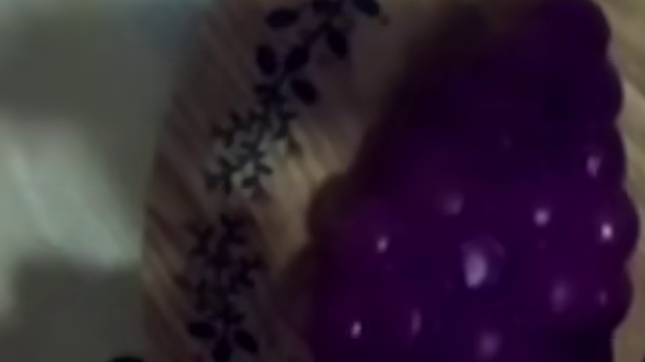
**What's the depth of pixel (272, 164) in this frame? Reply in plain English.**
Somewhere near 185 mm.

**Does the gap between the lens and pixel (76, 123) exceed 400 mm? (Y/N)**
N

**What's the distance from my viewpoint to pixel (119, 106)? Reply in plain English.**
200 mm.

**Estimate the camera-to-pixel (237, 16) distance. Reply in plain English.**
Estimated at 179 mm.

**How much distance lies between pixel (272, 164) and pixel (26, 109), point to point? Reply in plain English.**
Roughly 79 mm in a straight line.

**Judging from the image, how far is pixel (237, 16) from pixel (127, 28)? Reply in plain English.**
Somewhere around 37 mm.

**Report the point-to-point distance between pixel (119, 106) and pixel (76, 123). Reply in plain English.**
It comes to 15 mm.

